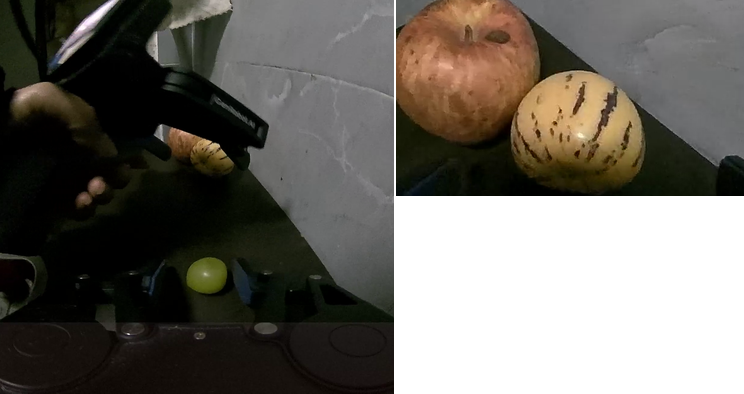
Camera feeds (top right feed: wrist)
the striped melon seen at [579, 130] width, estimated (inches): 2.1
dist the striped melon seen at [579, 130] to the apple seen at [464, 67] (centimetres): 5.0
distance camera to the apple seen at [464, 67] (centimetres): 16.2
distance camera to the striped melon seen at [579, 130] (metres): 0.155
